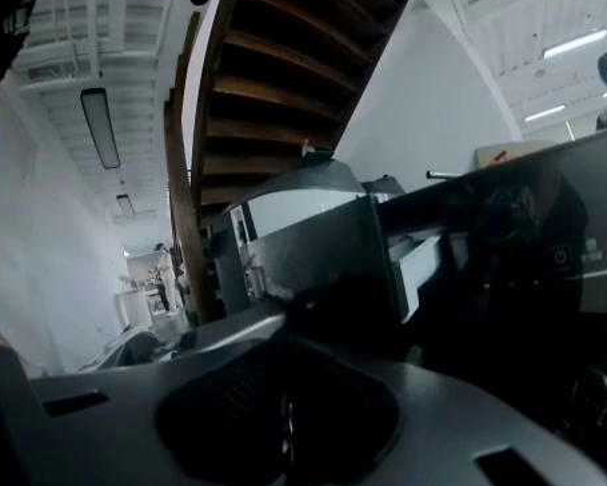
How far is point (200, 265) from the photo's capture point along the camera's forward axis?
137.8cm

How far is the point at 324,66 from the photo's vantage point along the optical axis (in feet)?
3.963

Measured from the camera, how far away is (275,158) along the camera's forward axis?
5.344 ft

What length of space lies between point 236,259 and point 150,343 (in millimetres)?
627

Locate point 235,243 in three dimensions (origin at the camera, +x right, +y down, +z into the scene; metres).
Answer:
(-0.254, 0.003, 0.723)

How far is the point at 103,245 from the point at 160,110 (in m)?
2.669

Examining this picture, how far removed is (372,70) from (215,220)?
1.754m

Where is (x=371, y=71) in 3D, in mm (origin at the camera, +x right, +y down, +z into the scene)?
(599, -1435, 1346)

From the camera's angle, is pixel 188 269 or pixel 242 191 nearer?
pixel 188 269

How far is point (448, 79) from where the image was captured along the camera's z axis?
104.1 centimetres

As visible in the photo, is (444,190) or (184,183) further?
(184,183)

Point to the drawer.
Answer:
(319, 251)

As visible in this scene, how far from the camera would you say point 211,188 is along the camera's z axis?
145.1 centimetres

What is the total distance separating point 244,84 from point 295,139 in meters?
0.600

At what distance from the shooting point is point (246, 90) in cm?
101.5

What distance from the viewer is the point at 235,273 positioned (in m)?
0.752

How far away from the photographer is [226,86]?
92.8cm

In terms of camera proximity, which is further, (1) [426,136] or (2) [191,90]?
(1) [426,136]
